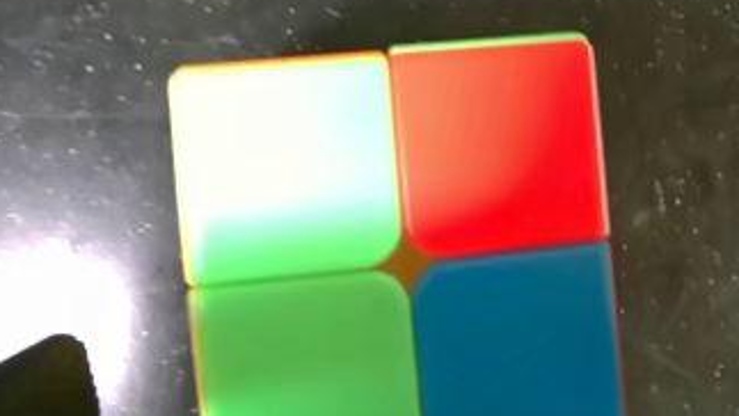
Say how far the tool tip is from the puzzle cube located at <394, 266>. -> Around 0.019 meters to the puzzle cube located at <394, 266>.
